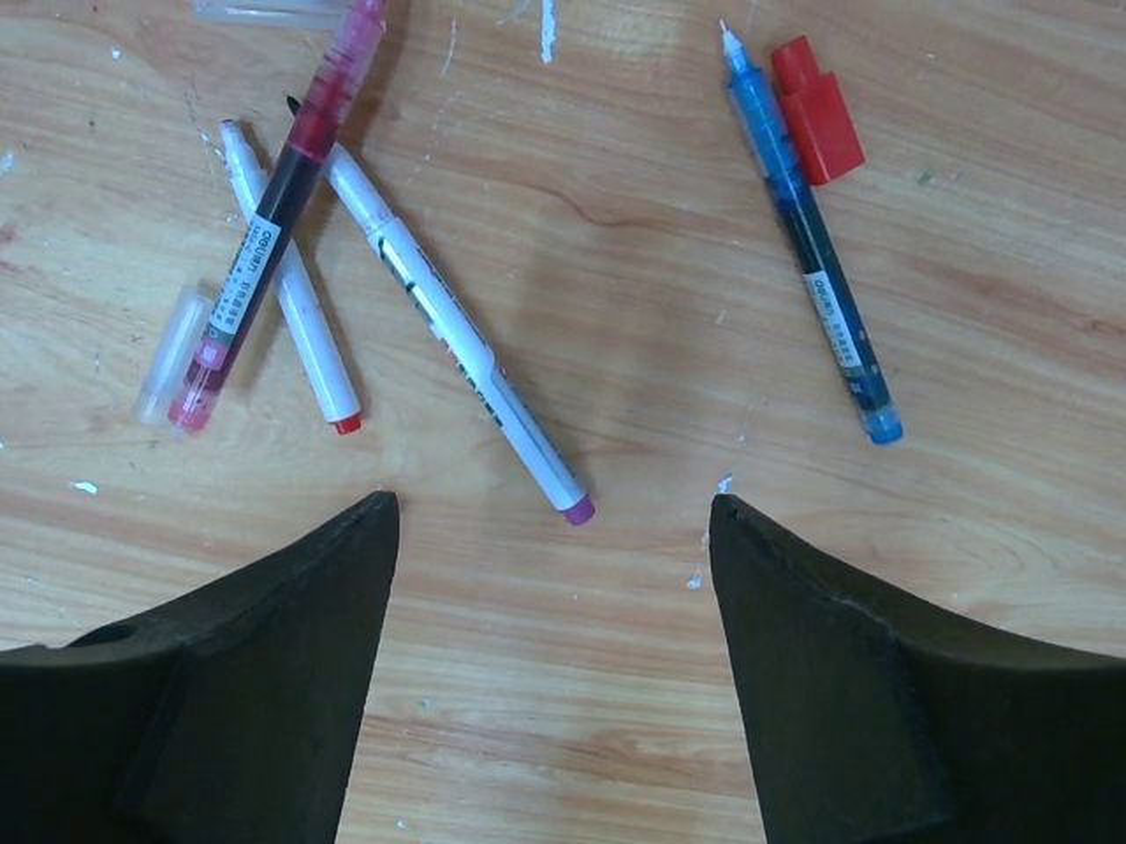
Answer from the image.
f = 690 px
Question: How long is the red cap at (815,109) from one end to the other?
Answer: Approx. 1.3 in

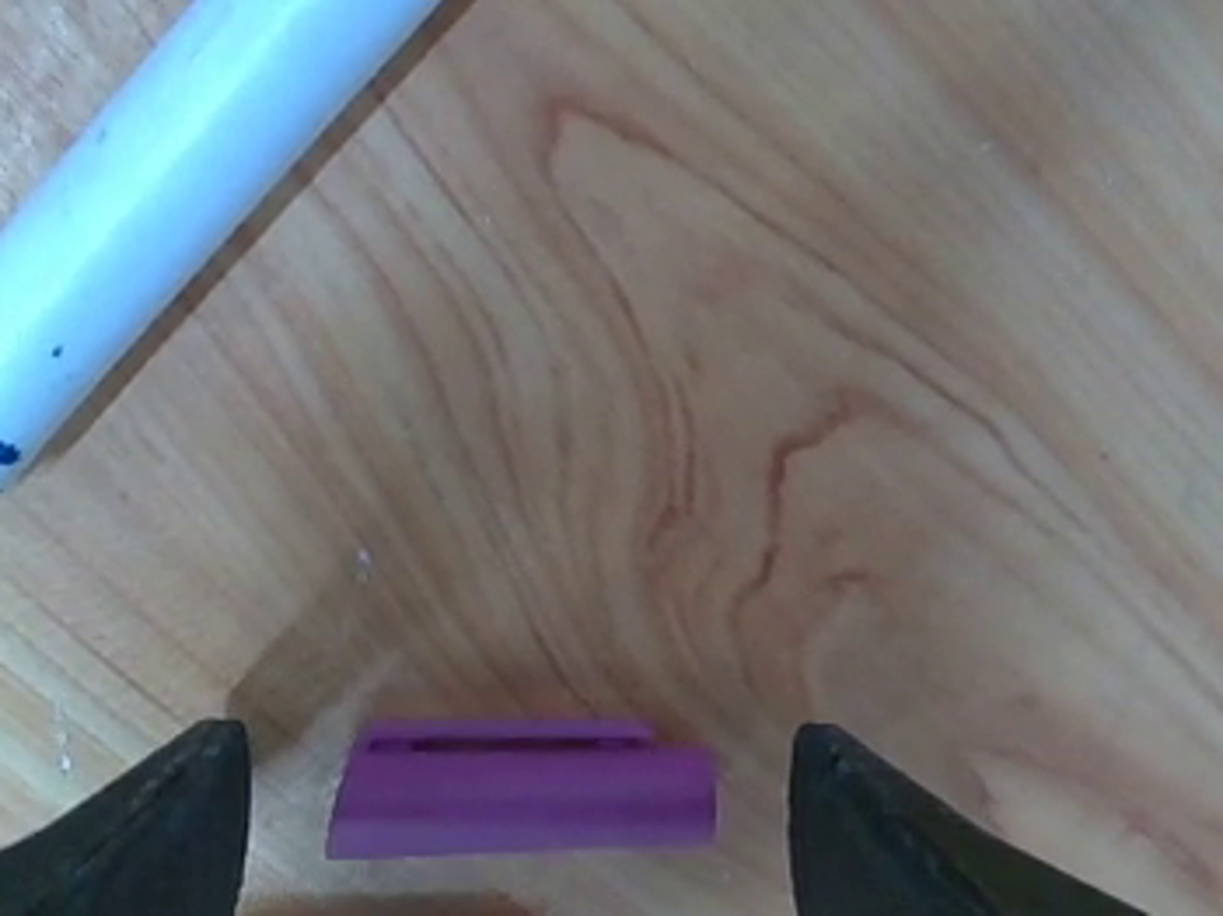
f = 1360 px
Question: How long is the purple cap from one end to the other?
Answer: Approx. 1.6 in

